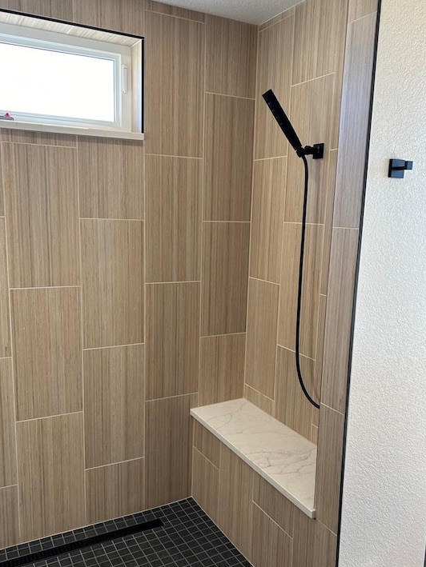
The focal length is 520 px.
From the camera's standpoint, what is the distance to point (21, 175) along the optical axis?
2.11 m

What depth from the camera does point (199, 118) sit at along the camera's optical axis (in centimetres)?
244

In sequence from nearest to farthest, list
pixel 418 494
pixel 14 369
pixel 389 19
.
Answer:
pixel 389 19 < pixel 418 494 < pixel 14 369

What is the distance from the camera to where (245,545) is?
2.21 m

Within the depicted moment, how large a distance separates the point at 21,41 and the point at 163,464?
78.2 inches

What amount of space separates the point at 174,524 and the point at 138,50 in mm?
2157

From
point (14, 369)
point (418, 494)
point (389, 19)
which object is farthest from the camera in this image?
point (14, 369)

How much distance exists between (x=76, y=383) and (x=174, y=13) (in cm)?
167

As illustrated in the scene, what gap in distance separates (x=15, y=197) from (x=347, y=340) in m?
1.40

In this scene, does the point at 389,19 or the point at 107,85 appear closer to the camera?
the point at 389,19

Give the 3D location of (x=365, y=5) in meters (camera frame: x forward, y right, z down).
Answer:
(1.53, 0.44, -0.80)

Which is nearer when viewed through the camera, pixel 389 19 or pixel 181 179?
pixel 389 19

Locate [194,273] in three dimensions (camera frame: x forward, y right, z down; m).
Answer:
(2.52, -0.09, -0.05)

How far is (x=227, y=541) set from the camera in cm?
233

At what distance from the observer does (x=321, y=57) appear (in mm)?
2125

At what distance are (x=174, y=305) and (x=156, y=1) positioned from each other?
4.32 feet

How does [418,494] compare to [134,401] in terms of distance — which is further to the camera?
[134,401]

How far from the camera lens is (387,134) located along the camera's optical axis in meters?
1.58

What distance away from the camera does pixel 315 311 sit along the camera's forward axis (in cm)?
220

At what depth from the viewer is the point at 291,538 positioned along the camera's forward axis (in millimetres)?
1919

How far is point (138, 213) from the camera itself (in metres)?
2.36

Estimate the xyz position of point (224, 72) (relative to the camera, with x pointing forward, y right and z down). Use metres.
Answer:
(2.46, 0.05, -0.98)

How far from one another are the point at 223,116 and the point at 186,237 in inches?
23.5
